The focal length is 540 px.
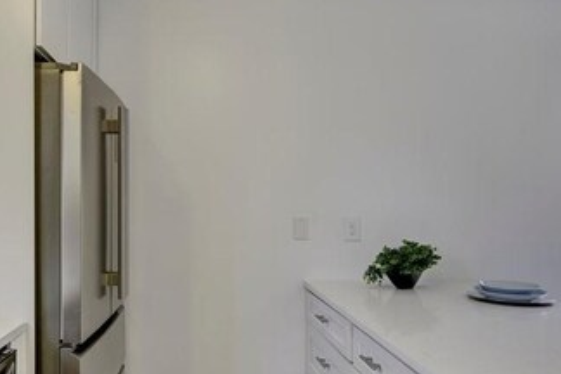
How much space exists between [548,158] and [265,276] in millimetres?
1631

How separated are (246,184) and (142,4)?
3.48ft

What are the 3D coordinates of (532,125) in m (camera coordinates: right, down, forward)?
(1.32, -0.32, 3.06)

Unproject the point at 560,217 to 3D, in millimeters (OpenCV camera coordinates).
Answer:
(1468, 171, 3055)

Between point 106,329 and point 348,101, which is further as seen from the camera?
point 348,101

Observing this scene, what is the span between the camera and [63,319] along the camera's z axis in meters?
1.69

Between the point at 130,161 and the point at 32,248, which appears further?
the point at 130,161

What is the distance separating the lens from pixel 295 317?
2.77m

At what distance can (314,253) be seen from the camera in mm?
2820

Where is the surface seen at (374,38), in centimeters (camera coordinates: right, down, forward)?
(48, -77, 294)

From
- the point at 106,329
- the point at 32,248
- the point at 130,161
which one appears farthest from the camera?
the point at 130,161

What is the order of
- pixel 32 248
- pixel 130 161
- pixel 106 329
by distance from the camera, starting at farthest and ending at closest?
pixel 130 161 > pixel 106 329 > pixel 32 248

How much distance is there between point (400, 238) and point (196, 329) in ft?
3.86

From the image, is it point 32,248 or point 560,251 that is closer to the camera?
point 32,248

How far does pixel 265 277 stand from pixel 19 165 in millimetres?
1448

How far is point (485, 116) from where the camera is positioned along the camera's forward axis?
3026mm

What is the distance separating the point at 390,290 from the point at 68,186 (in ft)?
5.11

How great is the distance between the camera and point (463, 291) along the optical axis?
2.51m

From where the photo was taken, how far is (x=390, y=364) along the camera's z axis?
1.60 metres

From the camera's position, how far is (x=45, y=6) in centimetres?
178

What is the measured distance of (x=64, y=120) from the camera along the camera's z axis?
5.66ft

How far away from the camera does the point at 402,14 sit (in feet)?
9.75

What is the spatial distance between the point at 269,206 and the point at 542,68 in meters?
1.64
